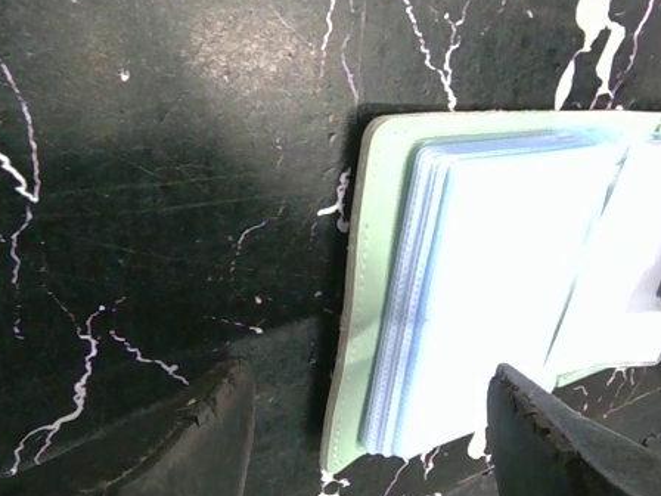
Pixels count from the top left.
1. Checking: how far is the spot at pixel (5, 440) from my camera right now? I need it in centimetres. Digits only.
13.4
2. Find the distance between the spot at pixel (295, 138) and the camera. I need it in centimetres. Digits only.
13.4
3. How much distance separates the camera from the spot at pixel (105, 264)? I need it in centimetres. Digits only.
12.7
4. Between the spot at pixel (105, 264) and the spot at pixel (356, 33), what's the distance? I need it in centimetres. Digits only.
6.7
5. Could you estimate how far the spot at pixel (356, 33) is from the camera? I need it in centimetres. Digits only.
12.9
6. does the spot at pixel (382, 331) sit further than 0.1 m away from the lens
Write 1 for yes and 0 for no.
1
